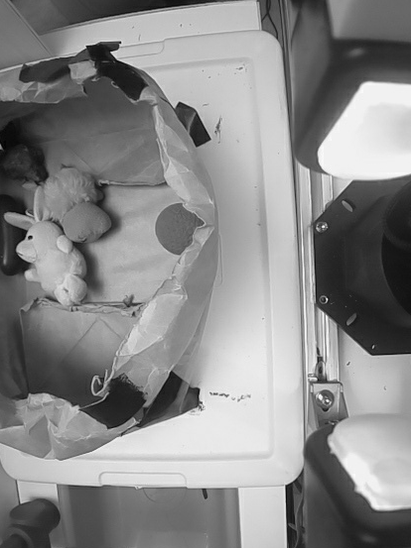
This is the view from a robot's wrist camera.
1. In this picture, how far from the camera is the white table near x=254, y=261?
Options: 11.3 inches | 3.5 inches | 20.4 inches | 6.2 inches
11.3 inches
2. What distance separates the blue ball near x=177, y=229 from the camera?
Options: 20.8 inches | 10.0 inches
10.0 inches
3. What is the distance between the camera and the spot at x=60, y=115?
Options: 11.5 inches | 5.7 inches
11.5 inches
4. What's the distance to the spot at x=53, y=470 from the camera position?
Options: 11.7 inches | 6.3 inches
11.7 inches
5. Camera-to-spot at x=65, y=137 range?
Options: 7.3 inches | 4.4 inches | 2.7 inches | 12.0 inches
12.0 inches
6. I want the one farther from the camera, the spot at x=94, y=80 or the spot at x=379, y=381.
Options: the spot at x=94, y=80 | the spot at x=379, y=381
the spot at x=379, y=381
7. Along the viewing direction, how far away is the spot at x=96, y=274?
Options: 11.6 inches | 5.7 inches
11.6 inches
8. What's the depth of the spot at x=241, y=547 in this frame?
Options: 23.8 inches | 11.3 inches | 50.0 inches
11.3 inches
